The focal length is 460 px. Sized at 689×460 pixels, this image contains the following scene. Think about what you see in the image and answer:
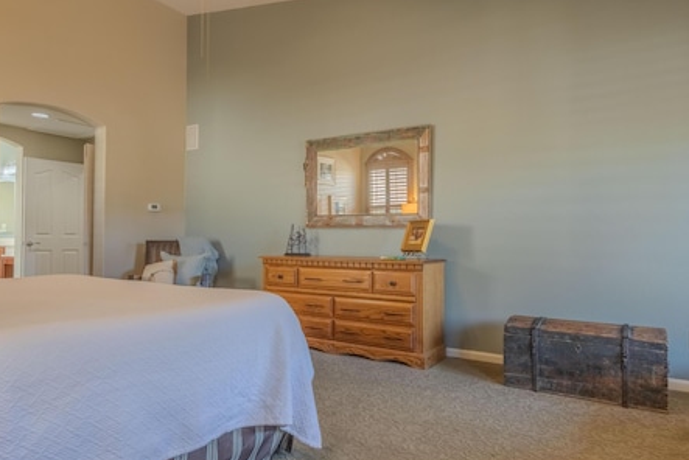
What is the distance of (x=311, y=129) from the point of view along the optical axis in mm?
4448

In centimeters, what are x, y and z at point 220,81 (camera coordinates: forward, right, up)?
(499, -131, 157)

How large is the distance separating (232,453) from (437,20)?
3.59m

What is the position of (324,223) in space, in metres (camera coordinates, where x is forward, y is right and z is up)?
(4.31, -0.18, 0.06)

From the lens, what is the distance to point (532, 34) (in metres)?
3.54

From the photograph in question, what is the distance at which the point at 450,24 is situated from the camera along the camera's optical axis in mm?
3853

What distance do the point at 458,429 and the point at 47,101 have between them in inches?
159

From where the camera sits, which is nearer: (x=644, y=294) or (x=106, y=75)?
(x=644, y=294)

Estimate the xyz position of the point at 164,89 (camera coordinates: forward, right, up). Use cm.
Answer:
(497, -189, 147)

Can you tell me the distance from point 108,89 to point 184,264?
1786 mm

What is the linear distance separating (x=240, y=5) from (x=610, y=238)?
4063 millimetres

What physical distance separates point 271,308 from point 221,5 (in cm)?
409

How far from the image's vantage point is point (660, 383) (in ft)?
8.38

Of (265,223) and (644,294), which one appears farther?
(265,223)

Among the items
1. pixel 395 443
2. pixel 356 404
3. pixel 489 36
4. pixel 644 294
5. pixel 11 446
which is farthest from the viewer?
pixel 489 36

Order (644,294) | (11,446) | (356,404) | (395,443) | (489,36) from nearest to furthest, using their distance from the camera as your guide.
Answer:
(11,446) → (395,443) → (356,404) → (644,294) → (489,36)

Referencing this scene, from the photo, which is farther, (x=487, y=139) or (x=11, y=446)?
(x=487, y=139)

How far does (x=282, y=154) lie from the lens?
15.1 ft

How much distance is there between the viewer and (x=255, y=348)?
1.69 meters

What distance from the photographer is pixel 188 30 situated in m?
5.20

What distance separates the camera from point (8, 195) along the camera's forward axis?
8.22 meters

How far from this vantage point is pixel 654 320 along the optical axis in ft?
10.2

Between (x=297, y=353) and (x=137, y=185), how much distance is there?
3.54 metres
